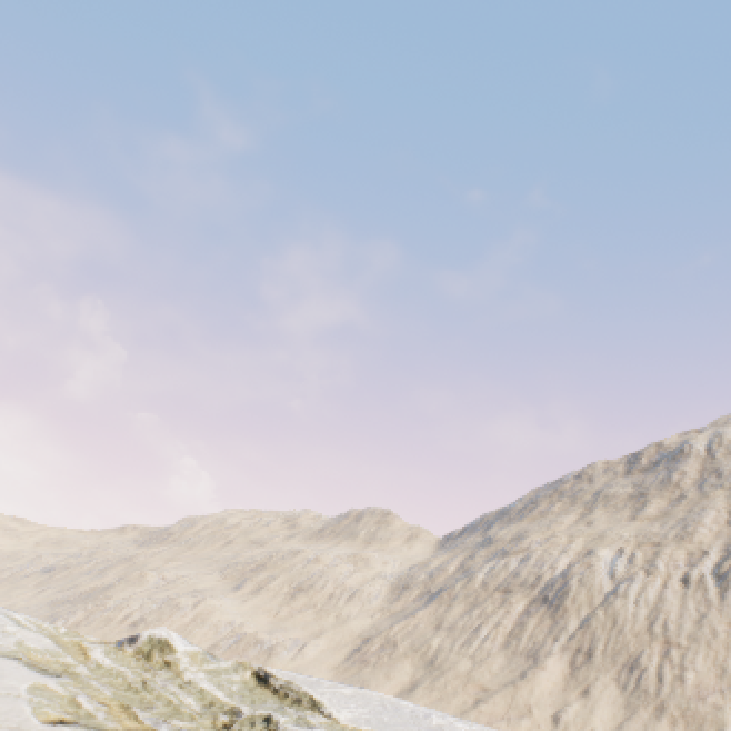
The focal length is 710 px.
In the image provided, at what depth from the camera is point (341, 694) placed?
13240mm

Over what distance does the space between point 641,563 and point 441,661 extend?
19.4 meters

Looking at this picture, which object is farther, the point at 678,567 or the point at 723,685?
the point at 678,567

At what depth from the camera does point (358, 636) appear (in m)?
65.8

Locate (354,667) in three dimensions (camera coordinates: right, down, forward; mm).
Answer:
(-932, 26427, 57444)

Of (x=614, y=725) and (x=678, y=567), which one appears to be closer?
(x=614, y=725)

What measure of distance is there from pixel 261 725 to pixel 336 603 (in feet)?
222

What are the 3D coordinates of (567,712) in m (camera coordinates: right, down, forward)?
(13.12, 22.59, 42.05)

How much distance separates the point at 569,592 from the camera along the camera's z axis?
56.8m

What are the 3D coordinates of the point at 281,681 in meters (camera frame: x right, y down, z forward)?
(-1.70, 6.46, 13.44)

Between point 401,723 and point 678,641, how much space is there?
138ft

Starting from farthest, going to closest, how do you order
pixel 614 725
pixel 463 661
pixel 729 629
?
pixel 463 661
pixel 729 629
pixel 614 725

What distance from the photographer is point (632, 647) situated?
155 ft

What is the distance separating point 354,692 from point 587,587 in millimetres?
48822

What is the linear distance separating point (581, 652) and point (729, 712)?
1219 centimetres

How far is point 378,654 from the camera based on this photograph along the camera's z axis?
58460 millimetres

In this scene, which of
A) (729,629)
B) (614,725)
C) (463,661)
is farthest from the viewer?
(463,661)

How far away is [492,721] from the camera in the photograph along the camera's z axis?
4257 cm

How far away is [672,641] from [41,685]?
4659cm

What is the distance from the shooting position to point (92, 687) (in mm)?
12255

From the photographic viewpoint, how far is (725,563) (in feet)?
176

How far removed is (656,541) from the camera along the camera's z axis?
6240 centimetres
